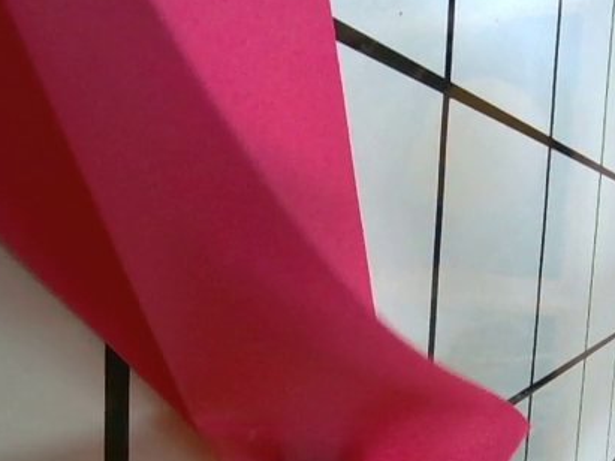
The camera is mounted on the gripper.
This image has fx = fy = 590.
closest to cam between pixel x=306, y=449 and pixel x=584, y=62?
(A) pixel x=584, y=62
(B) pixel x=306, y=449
B
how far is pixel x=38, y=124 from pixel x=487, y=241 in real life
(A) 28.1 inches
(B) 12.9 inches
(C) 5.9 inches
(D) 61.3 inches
C
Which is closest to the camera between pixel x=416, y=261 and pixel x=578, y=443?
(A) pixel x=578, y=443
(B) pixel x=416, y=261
B
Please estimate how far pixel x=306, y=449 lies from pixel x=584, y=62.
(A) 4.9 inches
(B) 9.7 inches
B
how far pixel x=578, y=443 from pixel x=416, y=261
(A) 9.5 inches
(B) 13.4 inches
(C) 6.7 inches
A
